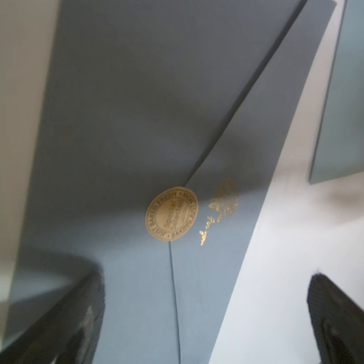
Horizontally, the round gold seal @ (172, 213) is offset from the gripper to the left.
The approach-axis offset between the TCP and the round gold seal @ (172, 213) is 20 mm.
